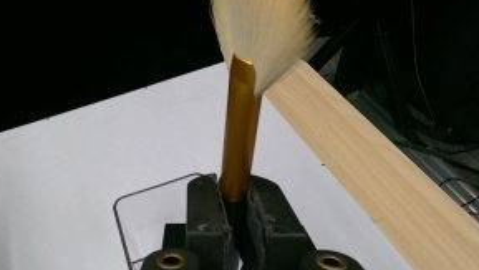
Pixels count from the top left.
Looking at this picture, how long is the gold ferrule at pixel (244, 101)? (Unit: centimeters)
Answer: Roughly 3.6 cm at its longest.
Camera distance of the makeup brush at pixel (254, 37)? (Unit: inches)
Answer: Estimated at 3.2 in.
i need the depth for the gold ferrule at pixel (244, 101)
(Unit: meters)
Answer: Depth: 0.084 m.
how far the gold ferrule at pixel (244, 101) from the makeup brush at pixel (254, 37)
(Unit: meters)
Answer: Around 0.015 m.
